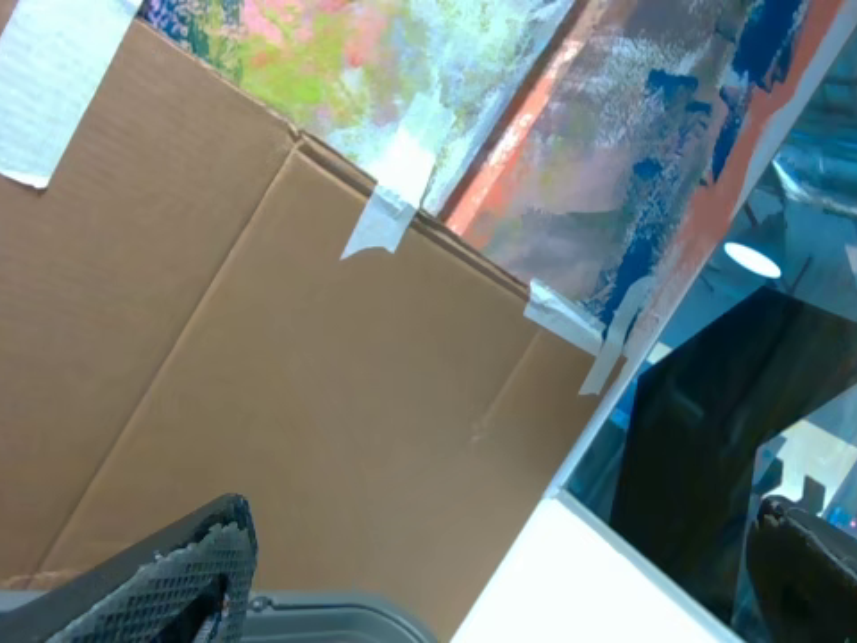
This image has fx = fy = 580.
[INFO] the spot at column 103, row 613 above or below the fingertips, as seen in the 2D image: below
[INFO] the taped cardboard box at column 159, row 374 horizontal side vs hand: left
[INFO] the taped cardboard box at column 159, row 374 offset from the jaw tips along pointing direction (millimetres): 320
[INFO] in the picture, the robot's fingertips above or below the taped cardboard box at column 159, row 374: below
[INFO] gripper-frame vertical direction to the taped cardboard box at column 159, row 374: down
